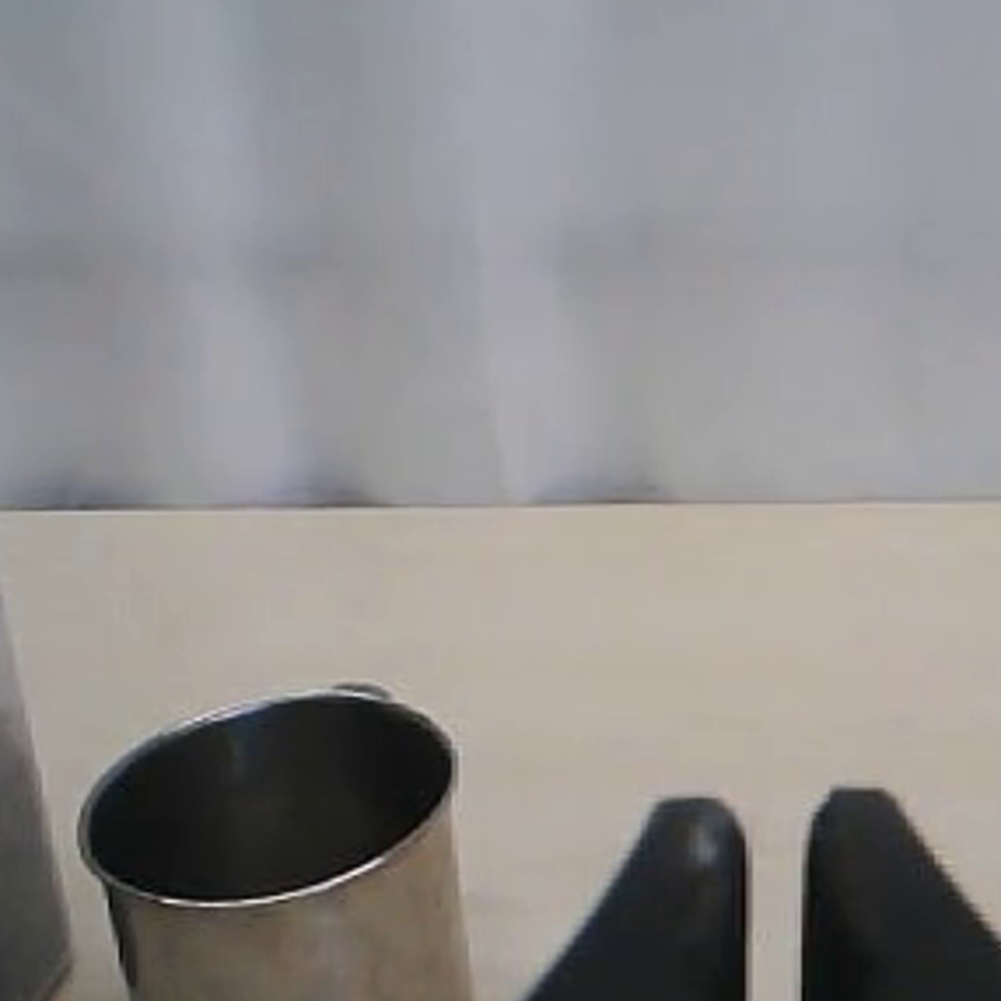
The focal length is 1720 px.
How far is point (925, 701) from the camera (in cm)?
59.5
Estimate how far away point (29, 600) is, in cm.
68.5
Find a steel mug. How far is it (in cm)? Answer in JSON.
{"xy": [271, 841], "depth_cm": 44.9}
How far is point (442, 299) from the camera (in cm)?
71.4
